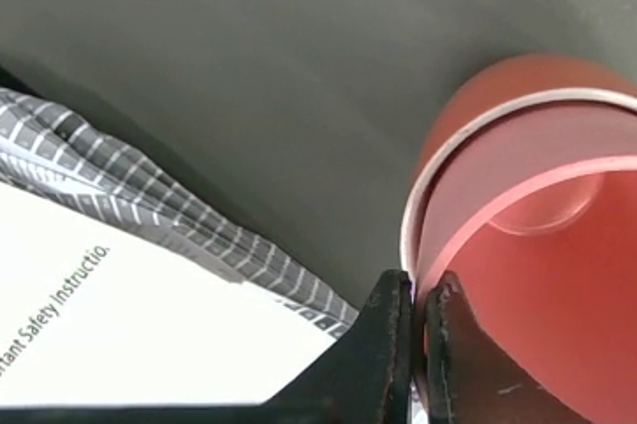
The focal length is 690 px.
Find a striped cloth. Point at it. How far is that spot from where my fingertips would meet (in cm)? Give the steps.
Where the fingertips would meet: at (421, 288), depth ~ 14.9 cm
Striped cloth: at (18, 138), depth ~ 23.7 cm
Ahead = object depth - fingertip depth = 23.7 - 14.9 = 8.8 cm
Right of the fingertips ~ -14.0 cm
Down from the fingertips ~ -4.1 cm
Distance = sqrt(ahead**2 + right**2 + down**2) = sqrt(8.8**2 + (-14.0)**2 + (-4.1)**2) = 17.0 cm
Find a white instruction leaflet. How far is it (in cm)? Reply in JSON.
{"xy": [18, 303], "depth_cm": 30.3}
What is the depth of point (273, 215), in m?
0.28
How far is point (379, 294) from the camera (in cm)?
12.8
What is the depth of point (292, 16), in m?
0.25
